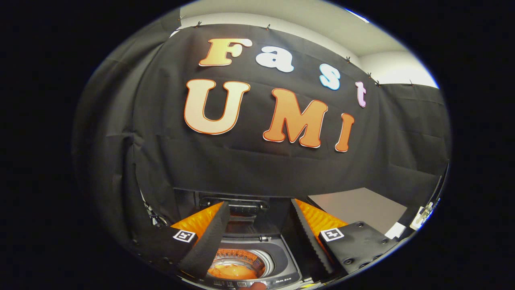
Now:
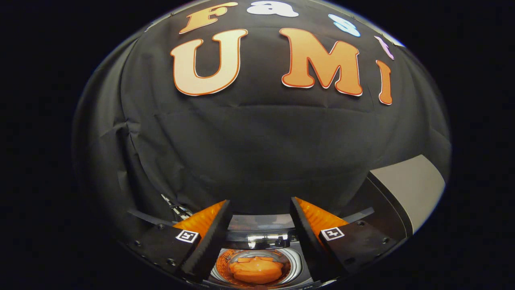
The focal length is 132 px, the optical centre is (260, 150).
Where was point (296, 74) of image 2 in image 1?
[273, 131]
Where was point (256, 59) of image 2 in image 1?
[250, 115]
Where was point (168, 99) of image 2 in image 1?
[175, 126]
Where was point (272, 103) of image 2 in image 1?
[252, 150]
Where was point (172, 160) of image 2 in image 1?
[162, 177]
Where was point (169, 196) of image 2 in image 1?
[153, 206]
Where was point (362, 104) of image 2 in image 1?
[318, 154]
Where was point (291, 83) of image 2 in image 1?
[268, 138]
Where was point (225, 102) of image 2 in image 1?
[220, 144]
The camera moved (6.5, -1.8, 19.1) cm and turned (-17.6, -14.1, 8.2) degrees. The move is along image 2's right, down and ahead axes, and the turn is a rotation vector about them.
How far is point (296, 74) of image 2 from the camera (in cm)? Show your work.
Match in image 1: (273, 131)
Lens distortion: too large to triangulate
Estimated depth: about 37.8 cm
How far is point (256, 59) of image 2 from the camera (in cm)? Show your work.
Match in image 1: (250, 115)
Lens distortion: too large to triangulate
Estimated depth: about 35.0 cm
